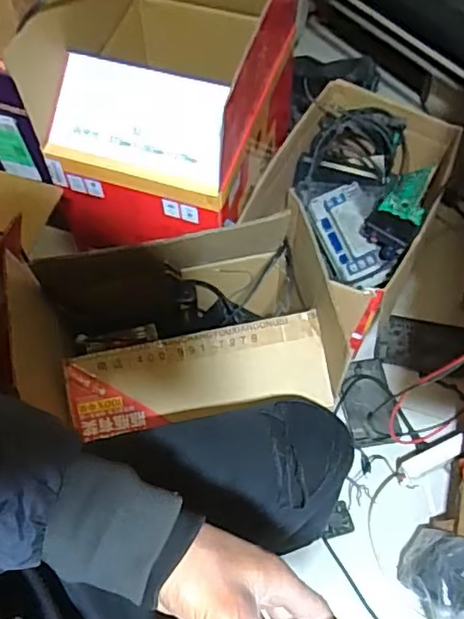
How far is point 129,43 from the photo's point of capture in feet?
3.851

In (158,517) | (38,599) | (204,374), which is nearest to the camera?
(158,517)

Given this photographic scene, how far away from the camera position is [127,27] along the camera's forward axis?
3.778 feet

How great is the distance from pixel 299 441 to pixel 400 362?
532mm

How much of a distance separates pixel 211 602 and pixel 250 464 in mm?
236

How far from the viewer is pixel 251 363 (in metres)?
0.689

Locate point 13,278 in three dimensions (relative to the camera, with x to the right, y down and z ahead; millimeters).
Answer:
(-244, -28, 672)

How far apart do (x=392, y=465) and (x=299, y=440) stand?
16.75 inches

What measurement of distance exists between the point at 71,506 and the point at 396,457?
2.346 ft

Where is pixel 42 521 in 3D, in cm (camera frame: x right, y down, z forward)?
(-10.7, 12.0, 31.0)

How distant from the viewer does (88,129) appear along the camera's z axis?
919 mm

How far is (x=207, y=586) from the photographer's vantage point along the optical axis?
1.005 feet

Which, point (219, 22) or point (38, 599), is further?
point (219, 22)

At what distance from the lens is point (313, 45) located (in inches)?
59.89

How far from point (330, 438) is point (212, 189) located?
43.2 centimetres

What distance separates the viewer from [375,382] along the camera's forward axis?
986mm

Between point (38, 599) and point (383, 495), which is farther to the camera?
point (383, 495)

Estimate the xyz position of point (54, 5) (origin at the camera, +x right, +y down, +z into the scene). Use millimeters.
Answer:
(-241, -391, 896)

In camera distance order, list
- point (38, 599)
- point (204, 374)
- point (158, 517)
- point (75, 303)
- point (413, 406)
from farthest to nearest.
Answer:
point (413, 406), point (75, 303), point (204, 374), point (38, 599), point (158, 517)

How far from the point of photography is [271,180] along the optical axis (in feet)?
3.389

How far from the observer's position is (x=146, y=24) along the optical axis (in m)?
1.140

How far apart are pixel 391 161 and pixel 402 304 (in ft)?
0.802
